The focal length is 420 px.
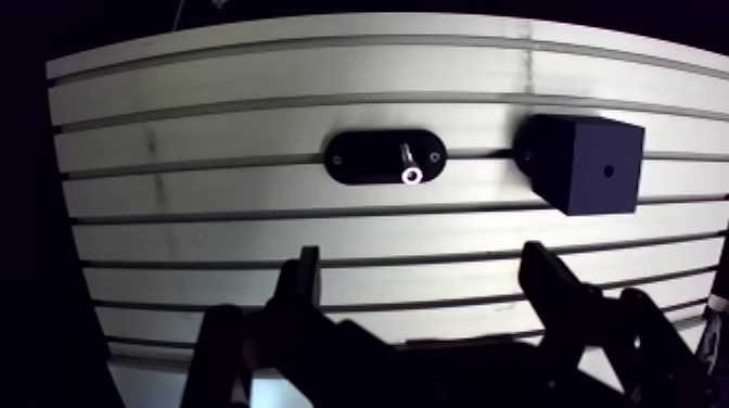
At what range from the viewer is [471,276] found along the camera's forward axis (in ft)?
1.289

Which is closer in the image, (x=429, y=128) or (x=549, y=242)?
(x=429, y=128)

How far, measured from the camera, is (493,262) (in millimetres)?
388

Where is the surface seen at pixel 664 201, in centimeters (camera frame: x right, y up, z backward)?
(35.8, 0.8, -37.3)

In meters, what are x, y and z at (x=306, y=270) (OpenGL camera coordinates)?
(-0.015, -0.022, -0.144)

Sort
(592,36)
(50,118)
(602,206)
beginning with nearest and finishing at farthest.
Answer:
(602,206) → (592,36) → (50,118)

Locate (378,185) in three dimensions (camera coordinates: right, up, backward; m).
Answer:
(0.025, 0.020, -0.355)

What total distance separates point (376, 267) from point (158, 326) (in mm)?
250

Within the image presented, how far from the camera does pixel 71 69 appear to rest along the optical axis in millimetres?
330

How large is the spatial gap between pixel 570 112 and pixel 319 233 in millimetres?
262

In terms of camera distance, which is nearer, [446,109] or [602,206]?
[602,206]

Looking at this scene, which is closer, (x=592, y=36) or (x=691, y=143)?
(x=592, y=36)

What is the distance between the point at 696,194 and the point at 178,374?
64.4cm

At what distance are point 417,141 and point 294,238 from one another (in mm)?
141

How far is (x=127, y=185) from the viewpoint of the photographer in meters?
0.366

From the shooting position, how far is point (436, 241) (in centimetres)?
38.2

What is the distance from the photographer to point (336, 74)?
1.103 feet

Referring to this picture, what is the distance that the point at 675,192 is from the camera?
1.195 ft

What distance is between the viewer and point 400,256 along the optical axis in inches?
15.43

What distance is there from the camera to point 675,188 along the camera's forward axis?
1.191 ft

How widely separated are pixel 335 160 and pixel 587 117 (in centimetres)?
23.3

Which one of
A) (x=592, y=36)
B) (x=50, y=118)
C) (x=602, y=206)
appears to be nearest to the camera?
(x=602, y=206)

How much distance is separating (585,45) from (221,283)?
422mm
